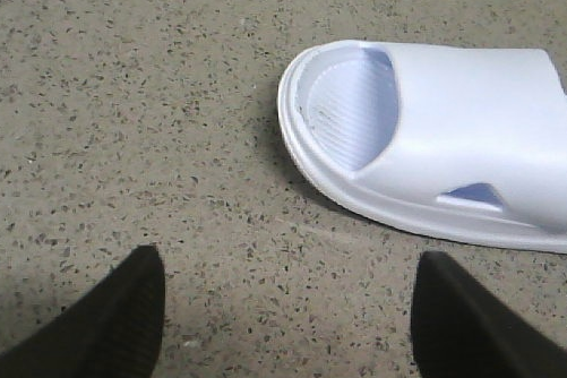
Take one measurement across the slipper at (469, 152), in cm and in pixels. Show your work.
Actual size ~ 9.0 cm
Edge pixels: (460, 240), (480, 50)
Size in the image = sqrt((480 - 460)**2 + (240 - 50)**2) = 191 px
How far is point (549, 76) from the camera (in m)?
0.25
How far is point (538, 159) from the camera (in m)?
0.23
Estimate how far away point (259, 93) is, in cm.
27.1
